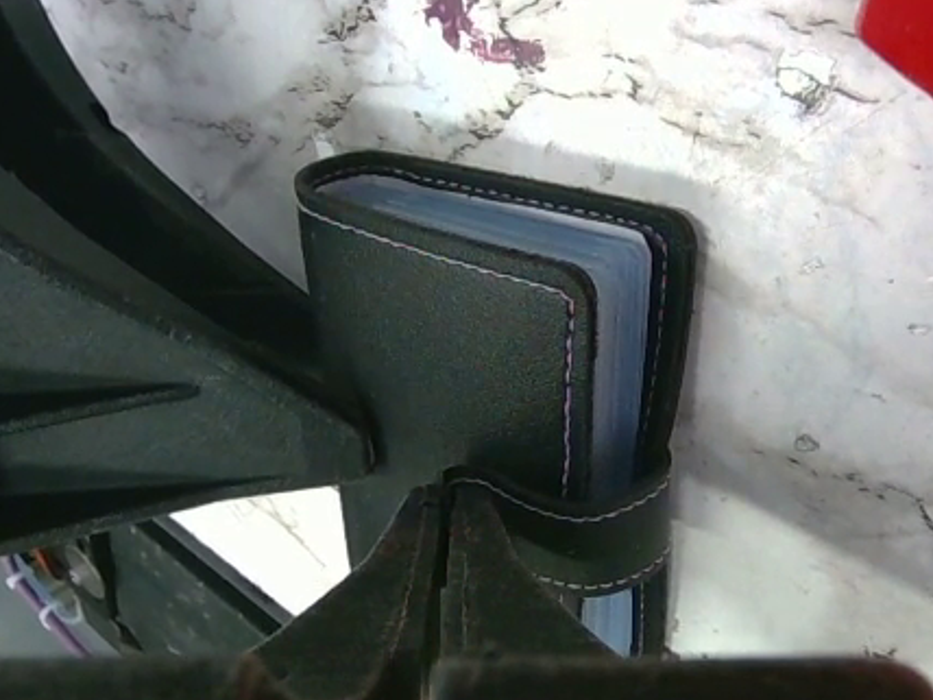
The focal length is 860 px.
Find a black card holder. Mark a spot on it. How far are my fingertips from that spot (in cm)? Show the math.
Where the fingertips would meet: pixel (457, 506), depth ≈ 14.9 cm
Black card holder: pixel (463, 339), depth ≈ 13.9 cm
Ahead = object depth - fingertip depth = 13.9 - 14.9 = -1.0 cm
Right of the fingertips ≈ 0.1 cm
Down from the fingertips ≈ -2.8 cm
Total distance = √(ahead² + right² + down²) = √((-1.0)² + 0.1² + (-2.8)²) = 3.0 cm
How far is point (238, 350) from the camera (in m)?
0.152
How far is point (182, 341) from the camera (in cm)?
14.7
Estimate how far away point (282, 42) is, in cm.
17.2
